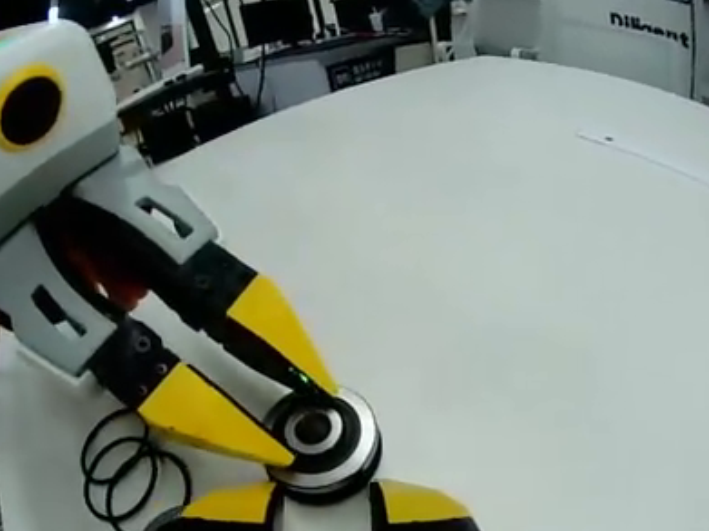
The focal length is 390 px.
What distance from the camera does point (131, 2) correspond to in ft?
12.158

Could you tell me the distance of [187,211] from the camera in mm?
131

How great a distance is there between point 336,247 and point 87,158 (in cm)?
15.3

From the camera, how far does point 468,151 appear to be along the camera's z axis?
333 millimetres

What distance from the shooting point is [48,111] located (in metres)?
0.082

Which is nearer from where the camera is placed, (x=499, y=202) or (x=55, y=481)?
(x=55, y=481)

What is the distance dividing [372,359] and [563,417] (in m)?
0.083

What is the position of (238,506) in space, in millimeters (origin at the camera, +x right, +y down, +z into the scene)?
(-28, 61, 80)

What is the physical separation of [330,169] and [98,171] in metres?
0.238

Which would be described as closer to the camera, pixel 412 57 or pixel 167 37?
pixel 167 37

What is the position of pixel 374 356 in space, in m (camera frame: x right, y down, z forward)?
(0.009, 0.039, 0.162)

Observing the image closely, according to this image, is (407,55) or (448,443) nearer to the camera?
(448,443)

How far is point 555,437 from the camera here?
0.116 meters

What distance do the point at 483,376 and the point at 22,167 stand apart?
179mm

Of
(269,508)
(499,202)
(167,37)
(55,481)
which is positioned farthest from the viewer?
(167,37)

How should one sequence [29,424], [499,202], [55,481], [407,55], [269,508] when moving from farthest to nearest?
[407,55] > [499,202] > [29,424] > [55,481] > [269,508]

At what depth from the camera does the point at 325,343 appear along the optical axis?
17.2 centimetres

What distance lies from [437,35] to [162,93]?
7.222ft

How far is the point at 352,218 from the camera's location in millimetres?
262

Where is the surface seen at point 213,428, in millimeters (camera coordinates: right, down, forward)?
(-39, 45, 95)

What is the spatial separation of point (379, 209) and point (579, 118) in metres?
0.339

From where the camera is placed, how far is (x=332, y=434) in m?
0.113

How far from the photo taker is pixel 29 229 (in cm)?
9.4
